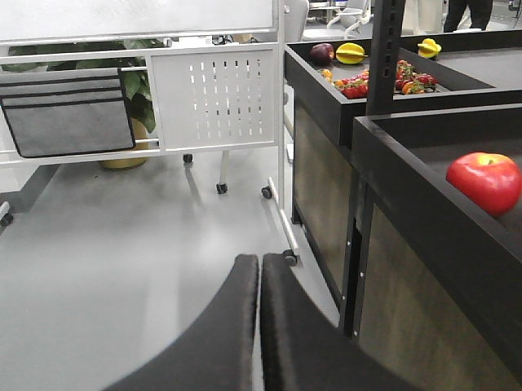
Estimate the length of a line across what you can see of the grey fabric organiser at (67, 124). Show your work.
Real size ≈ 30.2 cm
Edges: (64, 71), (69, 154)
Apparent size = √((69 − 64)² + (154 − 71)²) = 83 px
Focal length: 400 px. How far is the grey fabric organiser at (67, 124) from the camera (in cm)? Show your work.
Distance = focal length × real size / apparent size = 400 × 30.2 / 83 = 145.5 cm
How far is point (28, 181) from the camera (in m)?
2.023
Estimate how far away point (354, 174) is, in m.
0.991
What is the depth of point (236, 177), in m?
2.250
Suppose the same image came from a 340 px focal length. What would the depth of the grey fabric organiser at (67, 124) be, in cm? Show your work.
Distance = focal length × real size / apparent size = 340 × 30.2 / 83 = 123.7 cm
